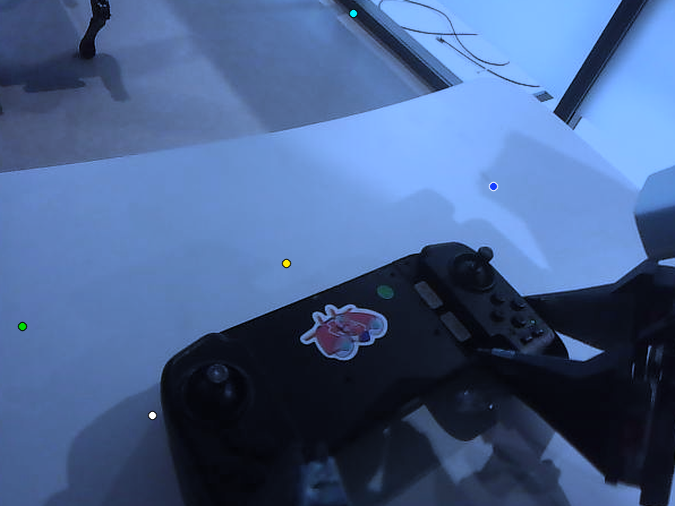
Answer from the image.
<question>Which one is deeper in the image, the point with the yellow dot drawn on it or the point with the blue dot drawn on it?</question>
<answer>point with the blue dot drawn on it</answer>
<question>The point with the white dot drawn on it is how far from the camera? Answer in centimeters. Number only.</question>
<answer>26.7</answer>
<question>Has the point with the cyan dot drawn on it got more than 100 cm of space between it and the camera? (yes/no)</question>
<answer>yes</answer>
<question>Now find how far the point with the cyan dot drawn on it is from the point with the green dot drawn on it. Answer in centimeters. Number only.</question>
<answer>223.2</answer>
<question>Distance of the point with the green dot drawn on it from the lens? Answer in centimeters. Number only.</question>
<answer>28.1</answer>
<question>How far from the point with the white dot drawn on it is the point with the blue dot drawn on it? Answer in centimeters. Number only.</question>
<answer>33.9</answer>
